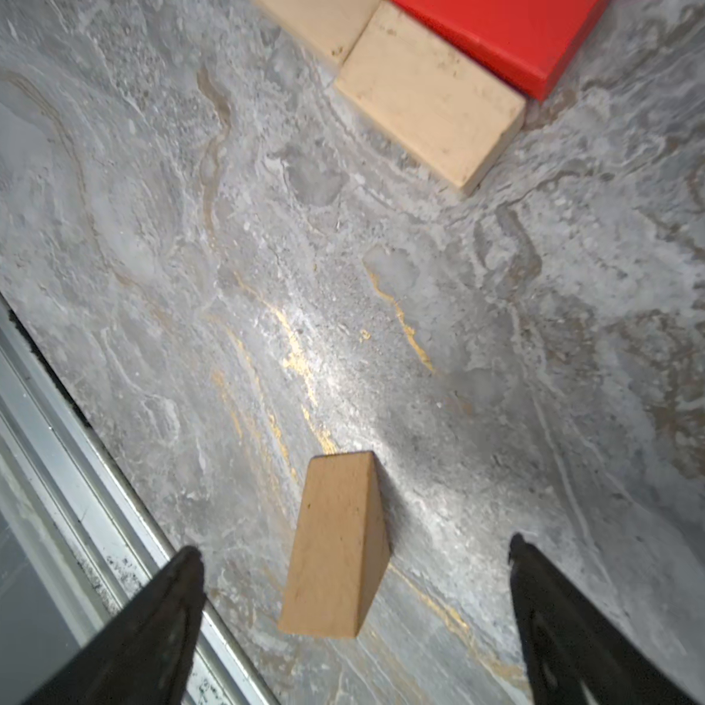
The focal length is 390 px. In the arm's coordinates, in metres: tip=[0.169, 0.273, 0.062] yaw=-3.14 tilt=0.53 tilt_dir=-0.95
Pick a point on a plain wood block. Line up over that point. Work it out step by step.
Plain wood block: at (442, 106)
Going straight down, the gripper lands at: (411, 482)
Gap right in the picture ≈ 0.011 m
Gap up in the picture ≈ 0.121 m
Picture right, in the arm's axes = (cos(yaw), sin(yaw)) = (cos(-3.14), sin(-3.14)) = (-1.000, -0.002)
Picture up, in the arm's axes = (-sin(yaw), cos(yaw)) = (0.002, -1.000)
Move = gap right * picture right + gap up * picture up = 0.011 * (-1.000, -0.002) + 0.121 * (0.002, -1.000) = (-0.011, -0.121) m
Goal = tip + move = (0.169, 0.273) + (-0.011, -0.121) = (0.158, 0.152) m
Distance to move = sqrt((-0.011)^2 + (-0.121)^2) = 0.121 m
Lined up already (within 0.02 m)? 0.121 >= 0.02, so no
